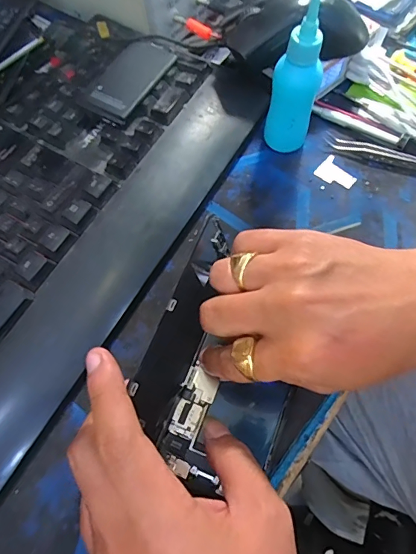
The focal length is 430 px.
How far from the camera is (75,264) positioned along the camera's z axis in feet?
0.98

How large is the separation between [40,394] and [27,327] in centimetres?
4.4

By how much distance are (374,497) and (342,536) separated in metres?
0.30

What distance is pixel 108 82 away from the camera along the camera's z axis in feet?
1.15

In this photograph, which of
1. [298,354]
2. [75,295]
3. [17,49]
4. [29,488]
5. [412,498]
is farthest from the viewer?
[412,498]

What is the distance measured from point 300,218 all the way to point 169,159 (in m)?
0.11

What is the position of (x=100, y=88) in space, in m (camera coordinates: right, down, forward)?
(-0.087, -0.153, 0.348)

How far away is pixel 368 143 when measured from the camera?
361 millimetres

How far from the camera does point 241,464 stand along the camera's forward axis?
0.22 m

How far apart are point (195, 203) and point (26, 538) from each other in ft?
0.80

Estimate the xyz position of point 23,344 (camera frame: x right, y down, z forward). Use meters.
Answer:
(-0.119, 0.043, 0.277)

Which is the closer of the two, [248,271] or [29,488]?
[248,271]

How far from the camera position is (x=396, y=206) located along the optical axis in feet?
1.12

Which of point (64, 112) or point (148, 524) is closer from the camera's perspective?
point (148, 524)

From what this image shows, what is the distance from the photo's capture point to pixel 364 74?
1.250ft

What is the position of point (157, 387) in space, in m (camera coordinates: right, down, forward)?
(-0.032, 0.070, 0.273)

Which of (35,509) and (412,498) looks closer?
(35,509)

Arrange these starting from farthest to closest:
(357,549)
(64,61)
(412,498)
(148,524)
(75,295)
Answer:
(357,549) → (412,498) → (64,61) → (75,295) → (148,524)

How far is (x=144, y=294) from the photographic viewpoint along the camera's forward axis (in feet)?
1.02

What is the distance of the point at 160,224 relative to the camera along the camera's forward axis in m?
0.32

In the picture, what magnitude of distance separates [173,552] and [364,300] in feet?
0.47

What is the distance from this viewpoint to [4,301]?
0.28m

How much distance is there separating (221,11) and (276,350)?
1.081ft
